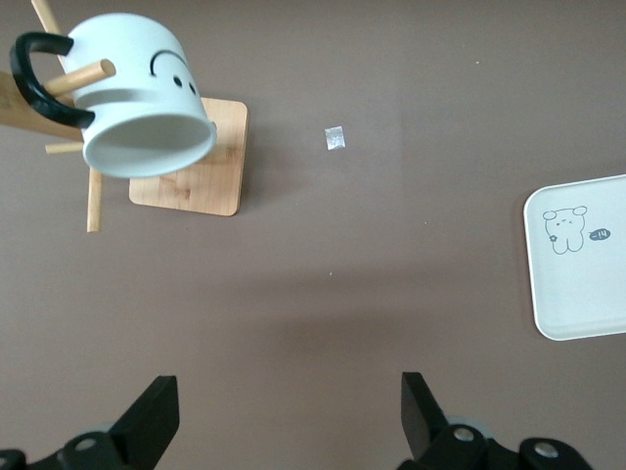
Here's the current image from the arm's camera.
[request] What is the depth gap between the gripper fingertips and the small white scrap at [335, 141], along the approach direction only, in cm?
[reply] 38.5cm.
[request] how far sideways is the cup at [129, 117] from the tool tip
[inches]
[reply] Left 4.0in.
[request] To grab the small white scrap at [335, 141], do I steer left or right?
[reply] Right.
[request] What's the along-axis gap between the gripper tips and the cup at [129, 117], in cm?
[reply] 7.3cm.
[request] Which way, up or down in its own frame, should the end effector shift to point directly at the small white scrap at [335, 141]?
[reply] Up.
